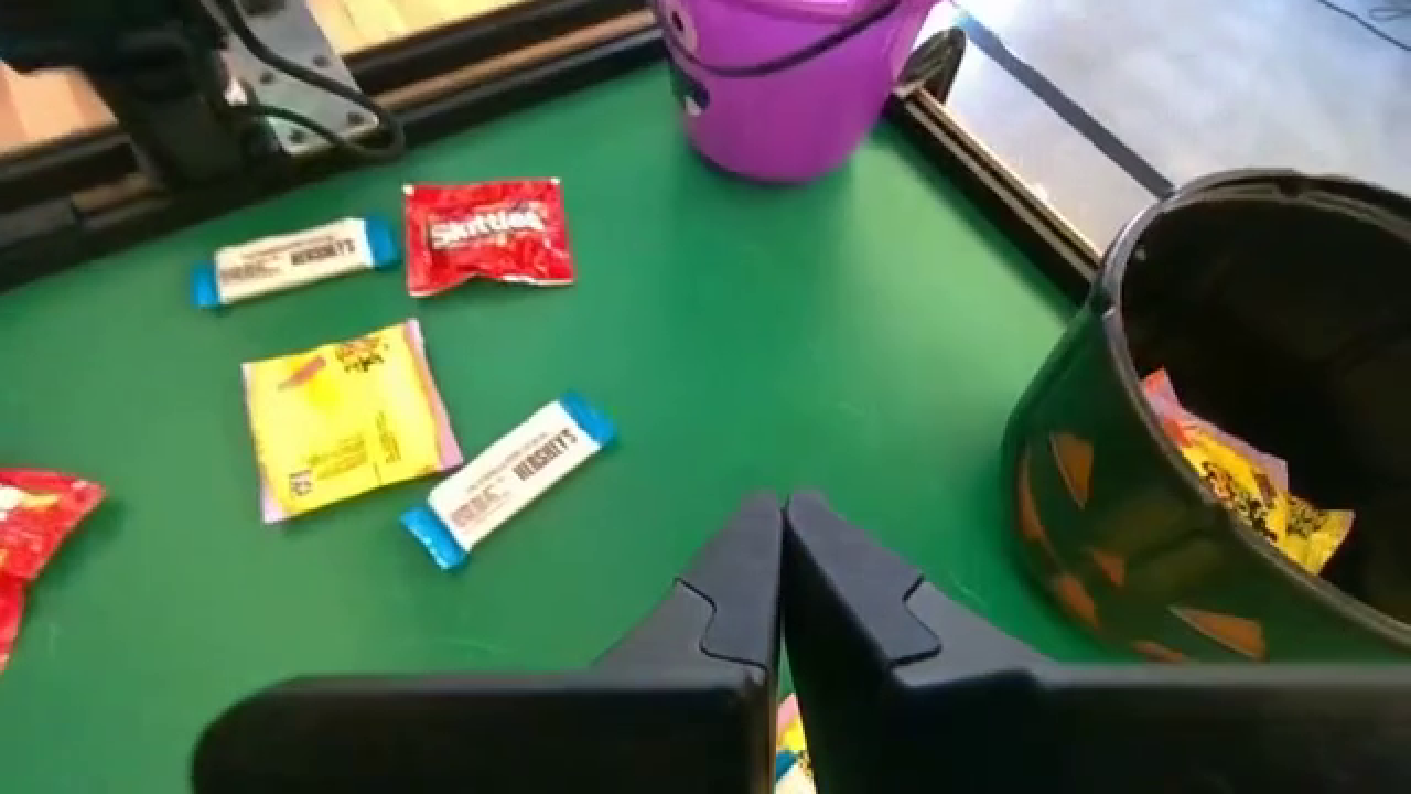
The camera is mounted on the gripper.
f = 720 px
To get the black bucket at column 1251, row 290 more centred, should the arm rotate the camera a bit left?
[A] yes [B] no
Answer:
B
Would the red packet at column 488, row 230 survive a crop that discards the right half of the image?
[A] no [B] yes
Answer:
B
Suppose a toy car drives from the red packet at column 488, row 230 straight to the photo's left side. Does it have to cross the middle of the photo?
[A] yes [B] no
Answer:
B
